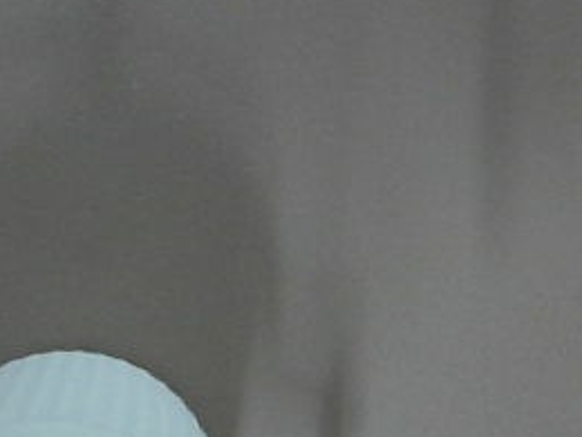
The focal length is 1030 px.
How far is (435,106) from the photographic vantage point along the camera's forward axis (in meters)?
0.27

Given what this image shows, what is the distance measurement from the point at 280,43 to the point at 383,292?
6.9 cm

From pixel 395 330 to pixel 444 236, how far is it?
0.03 meters

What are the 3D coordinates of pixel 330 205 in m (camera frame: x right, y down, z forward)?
(0.010, -0.004, 0.267)

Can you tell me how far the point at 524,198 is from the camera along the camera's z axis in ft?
0.90

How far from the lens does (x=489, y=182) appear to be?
27.1 centimetres

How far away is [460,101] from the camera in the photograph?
0.27 m

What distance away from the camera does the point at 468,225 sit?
0.893ft

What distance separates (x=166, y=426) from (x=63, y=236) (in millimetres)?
56

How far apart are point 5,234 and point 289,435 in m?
0.09

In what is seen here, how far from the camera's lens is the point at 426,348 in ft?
0.91

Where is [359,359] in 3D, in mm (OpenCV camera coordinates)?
(17, 36, 274)

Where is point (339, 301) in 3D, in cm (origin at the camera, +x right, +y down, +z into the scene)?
(1.2, 2.1, 27.1)

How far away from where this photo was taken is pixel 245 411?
0.27 m

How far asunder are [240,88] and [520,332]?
9.7cm

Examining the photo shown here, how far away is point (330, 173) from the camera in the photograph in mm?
265

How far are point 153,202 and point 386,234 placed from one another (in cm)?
6.0

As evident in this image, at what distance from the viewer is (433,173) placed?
0.27 m
